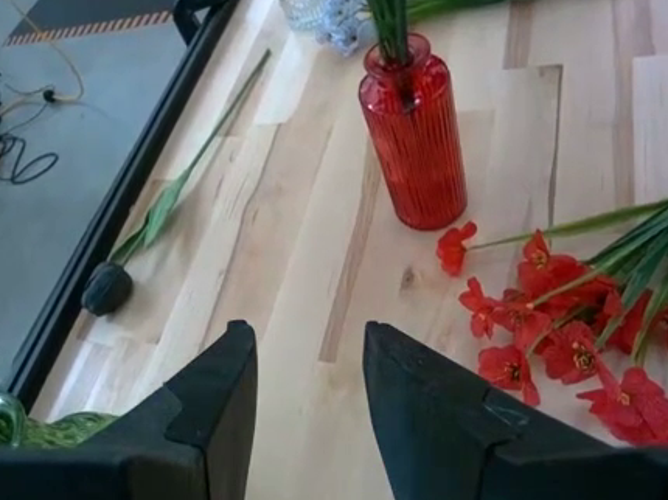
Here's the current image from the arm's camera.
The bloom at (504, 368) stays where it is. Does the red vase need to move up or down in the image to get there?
Down.
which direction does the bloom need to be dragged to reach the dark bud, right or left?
Left.
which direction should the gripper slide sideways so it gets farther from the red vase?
Left.
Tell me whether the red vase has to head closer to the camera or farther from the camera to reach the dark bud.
Farther.
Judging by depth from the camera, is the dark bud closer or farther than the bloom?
Farther.
